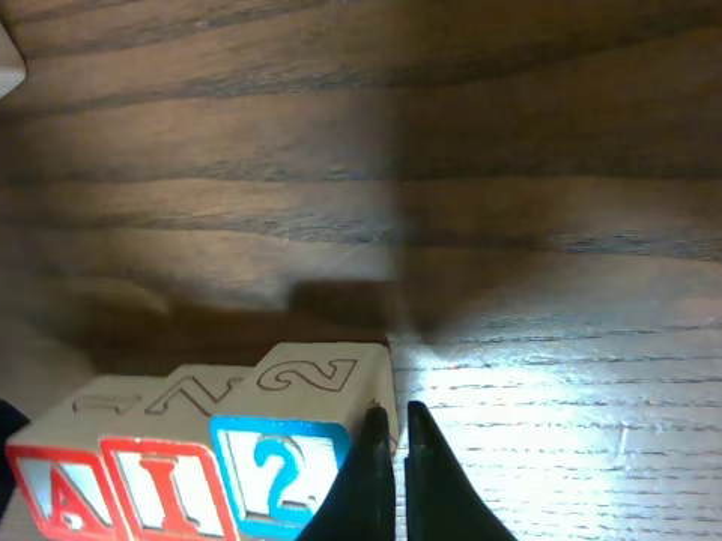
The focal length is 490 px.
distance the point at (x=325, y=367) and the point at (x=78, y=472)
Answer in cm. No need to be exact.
Roughly 6 cm in a straight line.
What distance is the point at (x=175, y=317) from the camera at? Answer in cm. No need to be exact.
Its depth is about 13 cm.
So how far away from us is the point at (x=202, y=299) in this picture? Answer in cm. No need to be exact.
Roughly 12 cm from the viewpoint.
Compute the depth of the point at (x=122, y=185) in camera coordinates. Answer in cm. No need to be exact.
About 12 cm from the camera.
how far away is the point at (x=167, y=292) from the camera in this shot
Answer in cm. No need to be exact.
I'd estimate 13 cm.
